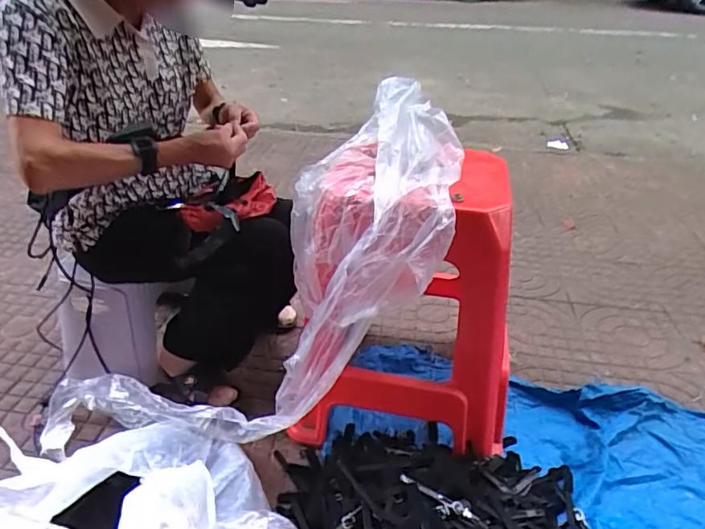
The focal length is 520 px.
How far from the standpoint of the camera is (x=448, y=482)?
0.815 meters

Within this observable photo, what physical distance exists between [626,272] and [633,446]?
0.775 m

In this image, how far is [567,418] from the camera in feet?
3.540

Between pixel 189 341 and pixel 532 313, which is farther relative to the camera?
pixel 532 313

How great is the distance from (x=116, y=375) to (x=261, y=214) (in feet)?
1.510

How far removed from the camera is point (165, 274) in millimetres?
994

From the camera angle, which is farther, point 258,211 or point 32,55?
point 258,211

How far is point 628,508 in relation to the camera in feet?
2.973

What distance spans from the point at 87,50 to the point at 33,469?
2.133ft

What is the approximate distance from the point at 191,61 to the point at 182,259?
0.406 metres

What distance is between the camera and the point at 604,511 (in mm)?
890

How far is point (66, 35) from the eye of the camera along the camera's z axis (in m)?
0.801

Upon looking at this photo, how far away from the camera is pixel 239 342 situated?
1091 millimetres

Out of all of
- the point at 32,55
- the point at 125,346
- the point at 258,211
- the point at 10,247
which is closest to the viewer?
the point at 32,55

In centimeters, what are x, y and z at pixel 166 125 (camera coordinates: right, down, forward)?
(-36.4, -27.2, 102.6)

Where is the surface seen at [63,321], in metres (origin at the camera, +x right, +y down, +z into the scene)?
(-0.593, 0.116, 1.076)

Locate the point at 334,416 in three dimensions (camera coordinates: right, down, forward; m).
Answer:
(-0.034, 0.294, 1.010)

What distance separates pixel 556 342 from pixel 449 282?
370 millimetres

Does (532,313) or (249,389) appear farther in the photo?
(532,313)

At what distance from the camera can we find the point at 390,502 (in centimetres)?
78.7

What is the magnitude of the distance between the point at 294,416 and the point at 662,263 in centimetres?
141.6

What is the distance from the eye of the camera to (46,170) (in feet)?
2.448

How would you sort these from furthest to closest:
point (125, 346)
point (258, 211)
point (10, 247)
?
point (10, 247) → point (125, 346) → point (258, 211)
